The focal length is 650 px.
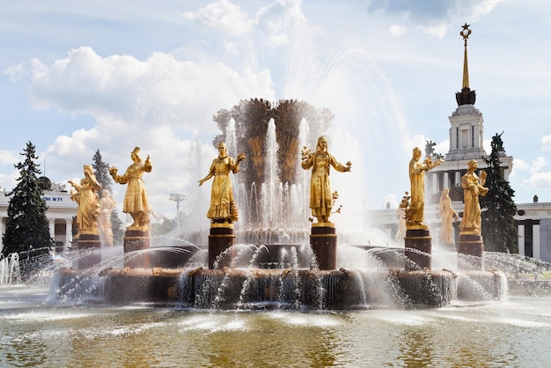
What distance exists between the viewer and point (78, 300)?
663 inches

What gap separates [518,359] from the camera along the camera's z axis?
891 cm

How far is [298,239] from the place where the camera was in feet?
67.1

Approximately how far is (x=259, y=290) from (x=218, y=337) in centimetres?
452

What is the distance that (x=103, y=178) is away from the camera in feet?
192

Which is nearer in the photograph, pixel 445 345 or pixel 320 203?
pixel 445 345

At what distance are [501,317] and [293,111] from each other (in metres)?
11.4

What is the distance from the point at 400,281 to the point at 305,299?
2.37m

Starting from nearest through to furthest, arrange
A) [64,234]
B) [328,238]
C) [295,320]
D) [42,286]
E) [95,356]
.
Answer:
1. [95,356]
2. [295,320]
3. [328,238]
4. [42,286]
5. [64,234]

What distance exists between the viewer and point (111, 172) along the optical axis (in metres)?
18.1

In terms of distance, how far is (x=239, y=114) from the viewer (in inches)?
921

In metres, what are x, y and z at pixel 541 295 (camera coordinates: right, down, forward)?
(9.79, 4.09, 23.88)

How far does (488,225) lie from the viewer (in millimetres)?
50500

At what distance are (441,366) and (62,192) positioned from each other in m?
70.5

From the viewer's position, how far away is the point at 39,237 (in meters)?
43.5

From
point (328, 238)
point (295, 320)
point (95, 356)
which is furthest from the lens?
point (328, 238)

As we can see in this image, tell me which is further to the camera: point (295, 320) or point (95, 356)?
point (295, 320)

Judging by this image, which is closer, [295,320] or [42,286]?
[295,320]

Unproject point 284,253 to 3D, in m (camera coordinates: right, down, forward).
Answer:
(0.25, 1.90, 17.66)

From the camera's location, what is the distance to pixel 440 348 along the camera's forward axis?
9.72 m

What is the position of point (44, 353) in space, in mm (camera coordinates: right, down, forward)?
(-3278, 2404, 9211)

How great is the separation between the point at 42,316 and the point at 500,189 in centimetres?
4424

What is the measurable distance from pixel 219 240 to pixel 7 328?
5.75 metres
